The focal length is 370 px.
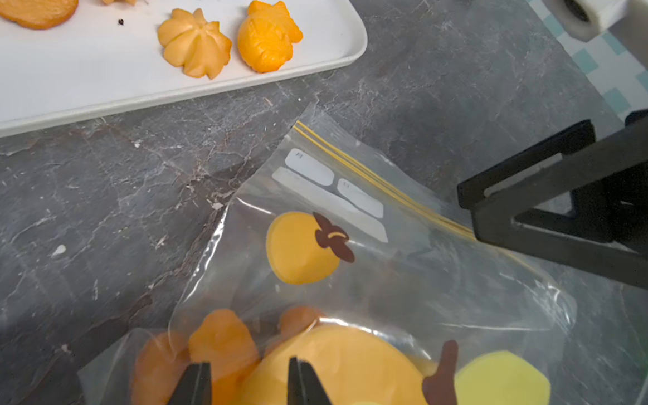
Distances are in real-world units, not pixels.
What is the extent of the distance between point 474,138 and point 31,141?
309mm

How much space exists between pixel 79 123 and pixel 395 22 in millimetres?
280

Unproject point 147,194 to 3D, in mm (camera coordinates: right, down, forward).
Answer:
(-80, -3, 158)

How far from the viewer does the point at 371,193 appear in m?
0.238

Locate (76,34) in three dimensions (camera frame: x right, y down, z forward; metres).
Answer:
(-0.124, -0.079, 0.161)

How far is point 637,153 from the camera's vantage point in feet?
0.493

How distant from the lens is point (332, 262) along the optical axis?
6.78 inches

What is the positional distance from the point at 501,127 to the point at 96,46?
0.326 m

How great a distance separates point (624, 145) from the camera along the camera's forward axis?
15.1cm

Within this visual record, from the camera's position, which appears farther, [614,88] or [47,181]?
[614,88]

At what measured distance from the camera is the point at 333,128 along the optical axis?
0.798 feet

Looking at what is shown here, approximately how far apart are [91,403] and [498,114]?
14.32 inches

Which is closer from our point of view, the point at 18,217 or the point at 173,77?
the point at 18,217

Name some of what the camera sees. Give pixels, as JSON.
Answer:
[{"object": "ziploc bag", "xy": [372, 289]}]

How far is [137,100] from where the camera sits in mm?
166

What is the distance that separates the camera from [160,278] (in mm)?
149

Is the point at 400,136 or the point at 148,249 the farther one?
the point at 400,136

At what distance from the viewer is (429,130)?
299mm
